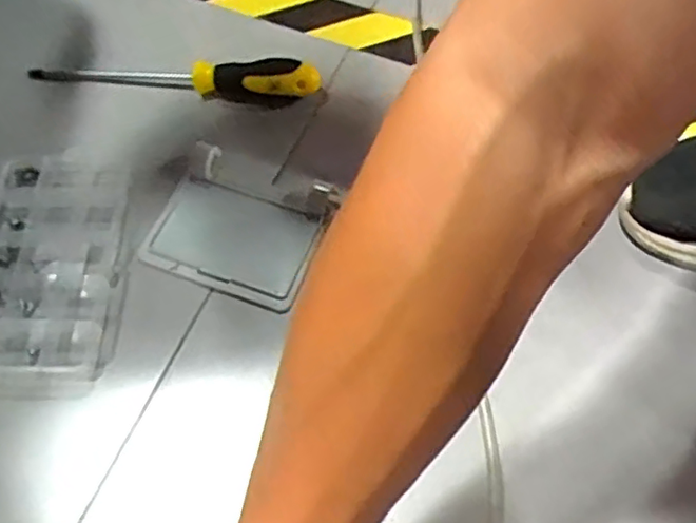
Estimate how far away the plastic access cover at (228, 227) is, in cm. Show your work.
Edges: (168, 200), (311, 255)
Physical span across the line of sight ≈ 11.4 cm
Span in pixels = √((311 - 168)² + (255 - 200)²) = 153 px
Focal length ≈ 680 px
Distance = focal length × physical span / span in pixels = 680 × 11.4 / 153 = 50.7 cm
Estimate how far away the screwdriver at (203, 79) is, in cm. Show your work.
Edges: (27, 75), (321, 75)
Physical span across the line of sight ≈ 24.1 cm
Span in pixels = 321 - 27 = 294 px
Distance = focal length × physical span / span in pixels = 680 × 24.1 / 294 = 55.7 cm
